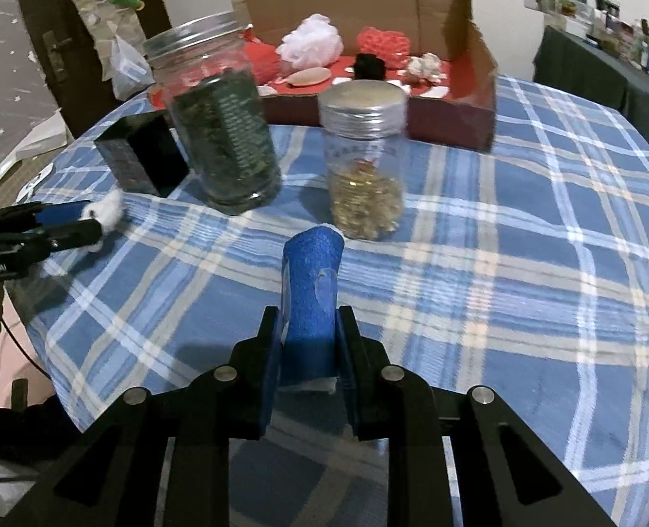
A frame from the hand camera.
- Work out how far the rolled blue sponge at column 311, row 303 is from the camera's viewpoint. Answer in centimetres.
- 11.9 centimetres
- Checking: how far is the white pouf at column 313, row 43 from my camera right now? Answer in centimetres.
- 31.0 centimetres
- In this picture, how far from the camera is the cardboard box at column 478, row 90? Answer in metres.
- 0.161 metres
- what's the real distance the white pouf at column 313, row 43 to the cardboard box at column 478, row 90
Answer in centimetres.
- 25.3 centimetres
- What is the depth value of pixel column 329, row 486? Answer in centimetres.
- 9.4 centimetres
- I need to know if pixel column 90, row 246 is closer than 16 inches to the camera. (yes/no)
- yes
